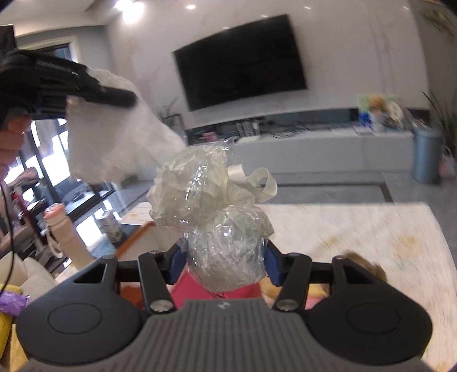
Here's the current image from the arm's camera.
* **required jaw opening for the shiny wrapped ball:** 4.3 cm.
